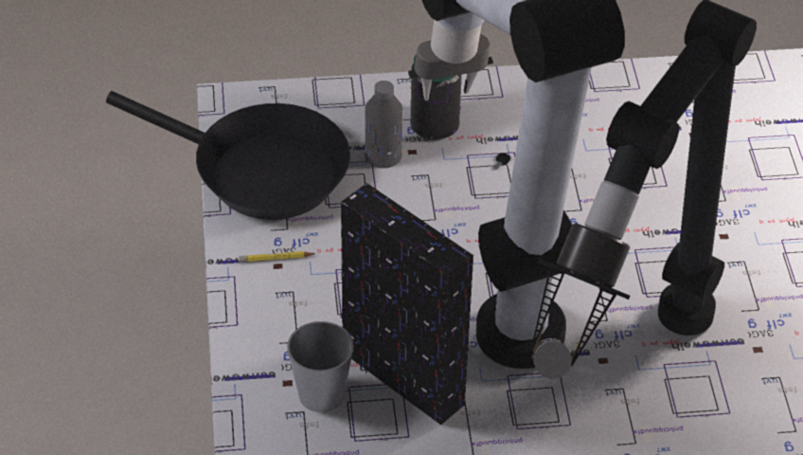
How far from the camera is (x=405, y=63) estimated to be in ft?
14.890

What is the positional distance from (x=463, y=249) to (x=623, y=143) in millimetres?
273

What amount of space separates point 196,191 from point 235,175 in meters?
1.150

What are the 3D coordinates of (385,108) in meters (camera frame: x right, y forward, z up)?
(-0.024, 3.051, 0.183)

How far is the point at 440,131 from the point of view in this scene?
3155mm

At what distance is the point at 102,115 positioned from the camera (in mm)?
4403

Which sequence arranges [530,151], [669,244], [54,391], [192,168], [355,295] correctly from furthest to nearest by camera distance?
[192,168]
[54,391]
[669,244]
[355,295]
[530,151]

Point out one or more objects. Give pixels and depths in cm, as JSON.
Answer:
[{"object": "pan", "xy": [262, 155], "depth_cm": 313.9}, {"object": "bottle", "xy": [552, 358], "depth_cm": 240.8}]

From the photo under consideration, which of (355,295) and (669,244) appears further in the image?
(669,244)

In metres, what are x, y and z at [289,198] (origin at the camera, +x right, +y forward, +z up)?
(-0.174, 3.074, 0.045)

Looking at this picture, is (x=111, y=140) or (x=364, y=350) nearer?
(x=364, y=350)

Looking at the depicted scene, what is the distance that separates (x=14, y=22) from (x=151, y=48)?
33.6cm

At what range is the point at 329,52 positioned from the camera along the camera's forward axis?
4560mm

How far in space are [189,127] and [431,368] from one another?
654mm

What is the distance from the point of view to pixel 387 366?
9.156 ft

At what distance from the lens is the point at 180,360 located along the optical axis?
12.845 feet

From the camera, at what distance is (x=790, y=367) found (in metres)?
2.857

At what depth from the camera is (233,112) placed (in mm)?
3148
